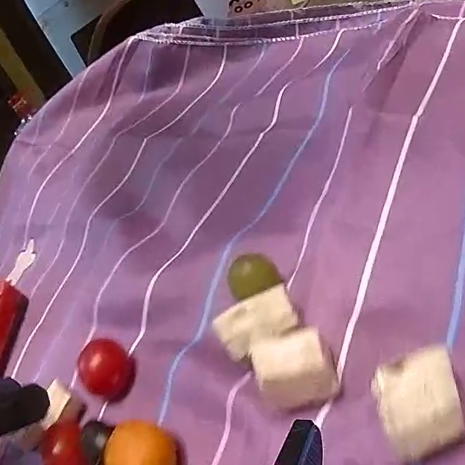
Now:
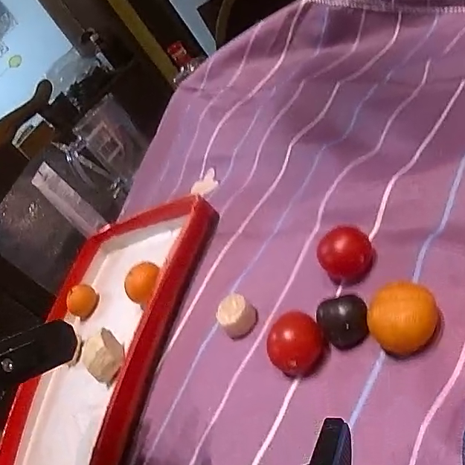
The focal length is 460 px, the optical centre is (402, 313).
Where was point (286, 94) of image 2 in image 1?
[100, 152]
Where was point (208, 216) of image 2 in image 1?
[15, 303]
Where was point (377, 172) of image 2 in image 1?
[152, 260]
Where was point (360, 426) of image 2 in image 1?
out of view
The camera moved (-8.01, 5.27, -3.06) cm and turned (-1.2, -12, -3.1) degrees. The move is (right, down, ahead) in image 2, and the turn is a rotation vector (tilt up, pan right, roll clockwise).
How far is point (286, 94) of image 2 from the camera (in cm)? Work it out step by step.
In image 1: (100, 152)
Lens distortion: too large to triangulate
Depth: about 42.4 cm
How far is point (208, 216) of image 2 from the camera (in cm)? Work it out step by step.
In image 1: (15, 303)
Lens distortion: too large to triangulate
Depth: about 35.8 cm
